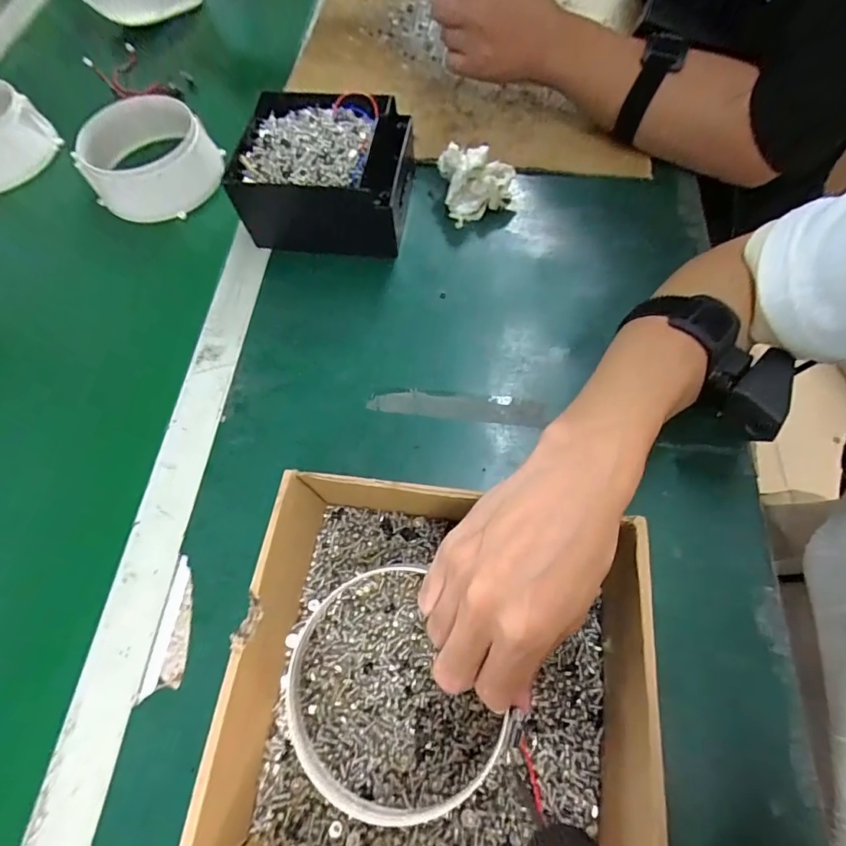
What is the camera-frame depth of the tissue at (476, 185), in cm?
44.1
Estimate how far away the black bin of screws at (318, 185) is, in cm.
43.8
